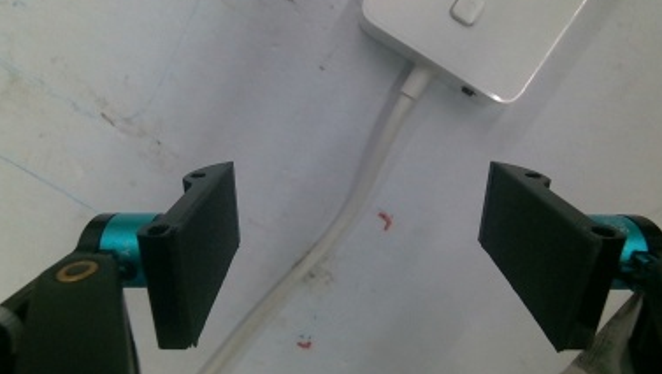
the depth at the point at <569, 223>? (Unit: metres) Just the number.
0.077

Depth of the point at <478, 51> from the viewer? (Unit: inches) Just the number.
6.8

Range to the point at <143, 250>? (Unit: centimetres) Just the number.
7.3

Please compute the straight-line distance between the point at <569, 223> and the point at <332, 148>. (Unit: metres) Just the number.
0.150

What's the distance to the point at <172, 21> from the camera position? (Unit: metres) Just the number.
0.207

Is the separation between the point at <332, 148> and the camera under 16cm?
no

